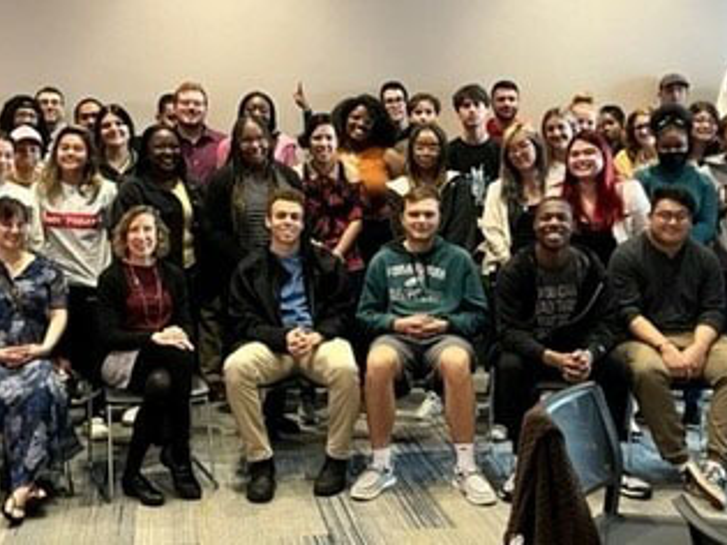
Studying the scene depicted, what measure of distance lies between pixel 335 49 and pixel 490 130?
1145mm

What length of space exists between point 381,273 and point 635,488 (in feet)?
4.11

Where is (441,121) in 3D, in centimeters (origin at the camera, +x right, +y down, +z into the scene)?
(46, -89, 655)

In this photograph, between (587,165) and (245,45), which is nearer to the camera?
(587,165)

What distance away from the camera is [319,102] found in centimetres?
644

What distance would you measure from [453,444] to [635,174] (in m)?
1.56

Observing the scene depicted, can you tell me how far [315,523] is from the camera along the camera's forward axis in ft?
12.6

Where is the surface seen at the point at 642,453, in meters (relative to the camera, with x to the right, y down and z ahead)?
(1.16, 0.76, 4.69)

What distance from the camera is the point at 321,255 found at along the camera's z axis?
4.46 meters

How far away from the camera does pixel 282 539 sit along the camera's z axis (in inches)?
145

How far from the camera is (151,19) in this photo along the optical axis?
6.26 meters

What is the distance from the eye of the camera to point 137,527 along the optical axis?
149 inches

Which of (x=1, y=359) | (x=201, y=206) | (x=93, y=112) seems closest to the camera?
(x=1, y=359)

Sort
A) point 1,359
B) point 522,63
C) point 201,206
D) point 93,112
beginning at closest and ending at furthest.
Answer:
1. point 1,359
2. point 201,206
3. point 93,112
4. point 522,63

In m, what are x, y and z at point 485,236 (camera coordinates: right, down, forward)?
(0.52, -0.15, 4.75)

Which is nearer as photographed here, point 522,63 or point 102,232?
point 102,232

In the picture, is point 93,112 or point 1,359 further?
point 93,112

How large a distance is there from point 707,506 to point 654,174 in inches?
59.9

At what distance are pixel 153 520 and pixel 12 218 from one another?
1210mm

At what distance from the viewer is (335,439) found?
419 centimetres

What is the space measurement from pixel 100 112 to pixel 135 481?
2183mm

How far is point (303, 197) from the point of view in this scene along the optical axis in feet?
15.2

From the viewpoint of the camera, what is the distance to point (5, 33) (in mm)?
6117
